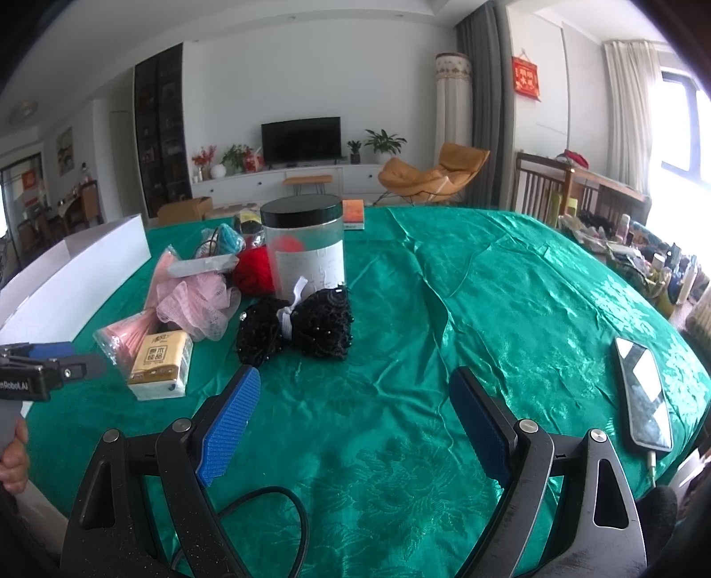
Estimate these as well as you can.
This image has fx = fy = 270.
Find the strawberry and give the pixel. No strawberry in view, so I can't say.
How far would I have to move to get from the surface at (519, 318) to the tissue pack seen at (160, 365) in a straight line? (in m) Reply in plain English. The 3D distance between the surface at (519, 318) and the tissue pack seen at (160, 365) comes to 0.38 metres.
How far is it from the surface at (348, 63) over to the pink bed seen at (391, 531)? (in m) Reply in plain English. The camera can't see the pink bed from here.
